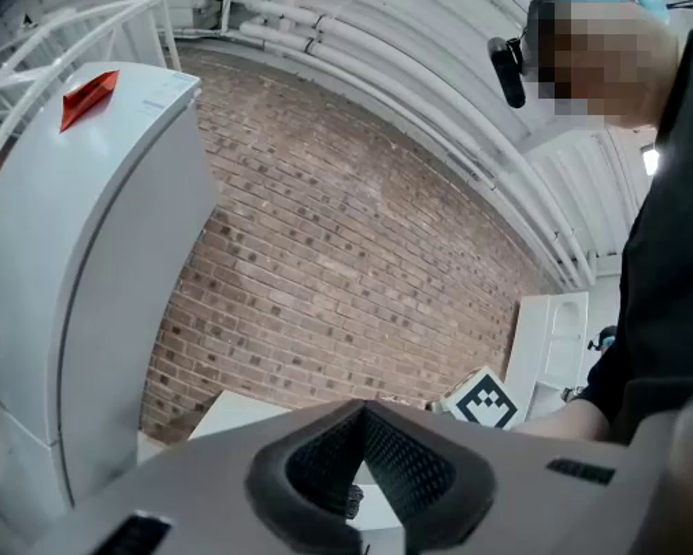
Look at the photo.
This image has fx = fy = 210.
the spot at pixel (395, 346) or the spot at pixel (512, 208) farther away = the spot at pixel (512, 208)
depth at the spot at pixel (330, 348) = 0.9 metres
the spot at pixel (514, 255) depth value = 1.6 metres
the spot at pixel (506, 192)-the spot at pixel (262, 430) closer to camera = the spot at pixel (262, 430)
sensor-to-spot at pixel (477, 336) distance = 1.2 metres
